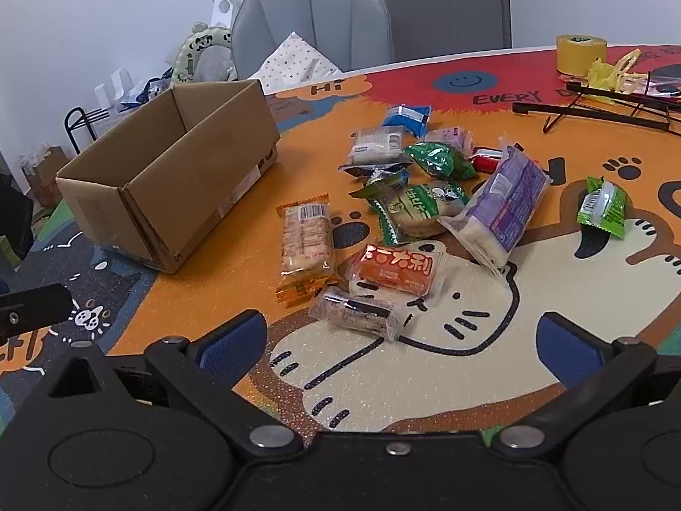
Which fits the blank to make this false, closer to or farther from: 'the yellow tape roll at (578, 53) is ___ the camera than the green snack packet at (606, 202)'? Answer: Closer to
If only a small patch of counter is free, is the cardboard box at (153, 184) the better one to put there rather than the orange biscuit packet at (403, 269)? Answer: No
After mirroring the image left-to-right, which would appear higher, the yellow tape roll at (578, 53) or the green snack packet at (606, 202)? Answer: The yellow tape roll
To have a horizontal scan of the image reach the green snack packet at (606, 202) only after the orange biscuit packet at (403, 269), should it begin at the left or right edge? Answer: Left
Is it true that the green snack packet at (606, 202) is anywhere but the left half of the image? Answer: Yes
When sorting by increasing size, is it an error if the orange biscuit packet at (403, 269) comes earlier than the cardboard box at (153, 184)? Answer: No
